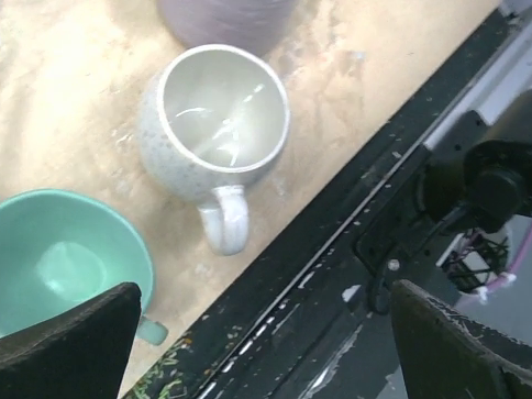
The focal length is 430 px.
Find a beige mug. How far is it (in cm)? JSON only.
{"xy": [212, 132], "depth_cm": 32.1}
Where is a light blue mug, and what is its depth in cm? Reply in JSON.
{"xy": [48, 248], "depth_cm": 27.6}
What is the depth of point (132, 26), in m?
0.316
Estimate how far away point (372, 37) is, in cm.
40.0
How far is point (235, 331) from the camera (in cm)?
32.0
